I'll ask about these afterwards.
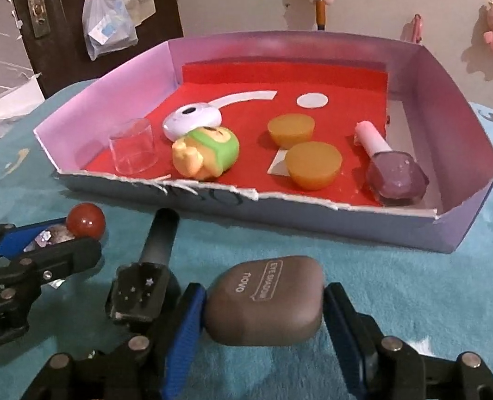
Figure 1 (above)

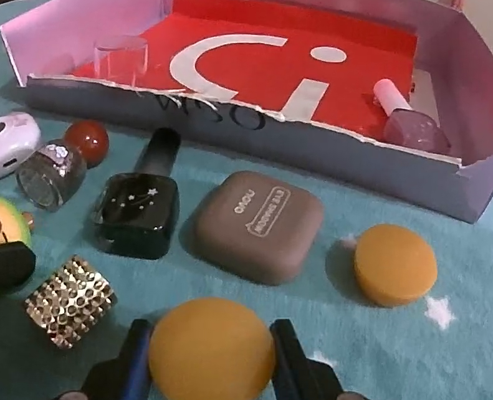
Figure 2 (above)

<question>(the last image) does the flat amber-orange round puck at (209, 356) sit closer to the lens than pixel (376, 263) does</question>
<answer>Yep</answer>
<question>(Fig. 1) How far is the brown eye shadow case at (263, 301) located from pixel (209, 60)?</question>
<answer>Pixel (209, 60) lies at a distance from the brown eye shadow case at (263, 301) of about 30.5 centimetres.</answer>
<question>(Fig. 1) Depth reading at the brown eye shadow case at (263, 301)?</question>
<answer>The distance from the camera to the brown eye shadow case at (263, 301) is 10.2 centimetres.</answer>
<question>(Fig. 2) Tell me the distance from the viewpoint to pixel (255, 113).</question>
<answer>Pixel (255, 113) lies at roughly 17.2 centimetres from the camera.</answer>
